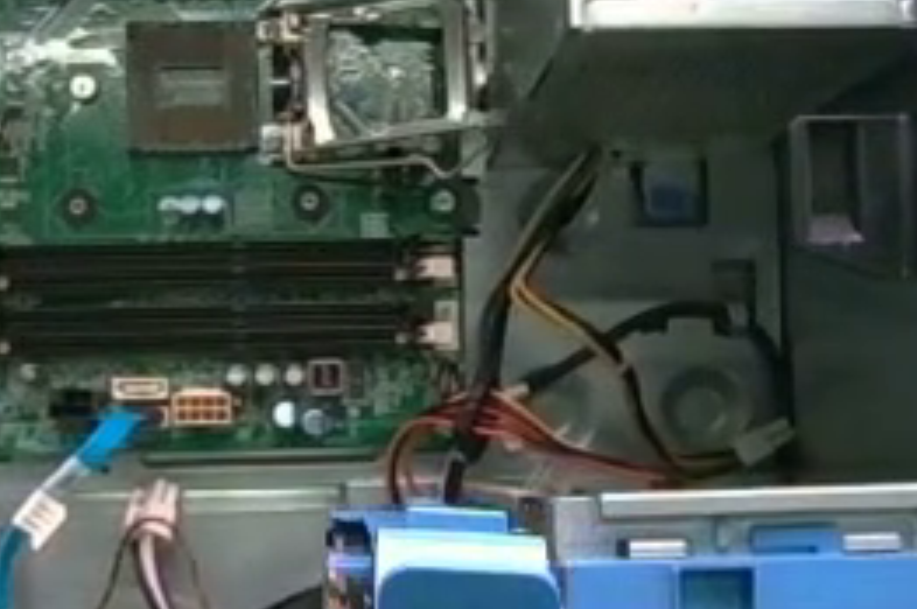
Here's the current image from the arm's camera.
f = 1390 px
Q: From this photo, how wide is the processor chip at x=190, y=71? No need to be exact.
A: 0.04 m
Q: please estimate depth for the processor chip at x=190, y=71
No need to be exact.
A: 0.45 m
